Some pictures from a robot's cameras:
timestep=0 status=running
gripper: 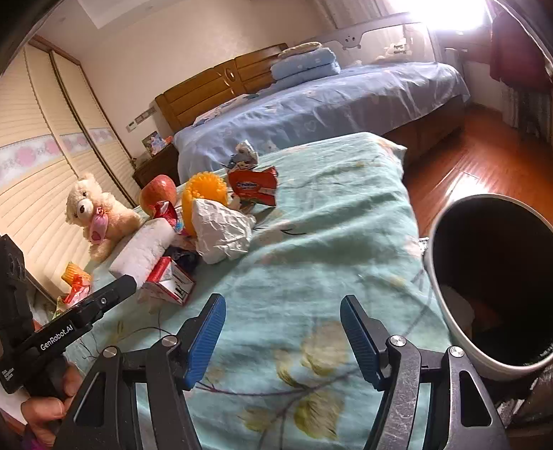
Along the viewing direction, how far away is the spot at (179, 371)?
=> Estimated at 0.059 m.
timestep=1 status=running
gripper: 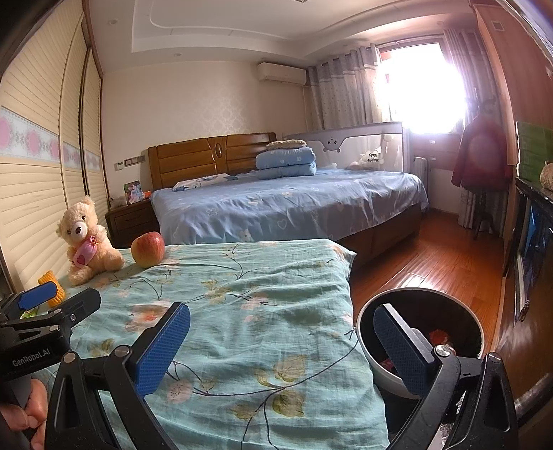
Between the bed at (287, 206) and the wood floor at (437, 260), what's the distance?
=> Estimated: 1.148 m.
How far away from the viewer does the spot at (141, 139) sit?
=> Roughly 2.114 m.
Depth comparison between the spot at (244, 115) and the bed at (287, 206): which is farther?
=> The spot at (244, 115), it's more distant.
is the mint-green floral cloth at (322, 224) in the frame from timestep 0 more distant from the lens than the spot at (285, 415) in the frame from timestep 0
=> Yes.
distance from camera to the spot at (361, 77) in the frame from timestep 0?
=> Estimated at 0.683 m.
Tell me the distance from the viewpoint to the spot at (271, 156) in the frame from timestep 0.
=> 0.408 m from the camera.
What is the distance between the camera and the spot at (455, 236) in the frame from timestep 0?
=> Somewhere near 0.188 m.
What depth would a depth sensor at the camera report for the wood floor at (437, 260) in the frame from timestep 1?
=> About 1.184 m from the camera.
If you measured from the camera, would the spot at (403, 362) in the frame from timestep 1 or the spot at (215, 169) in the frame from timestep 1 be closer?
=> The spot at (403, 362) in the frame from timestep 1 is closer to the camera.
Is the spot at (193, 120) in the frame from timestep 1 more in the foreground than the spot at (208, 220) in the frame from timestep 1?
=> No.
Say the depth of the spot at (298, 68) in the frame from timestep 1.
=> Roughly 2.843 m from the viewpoint.
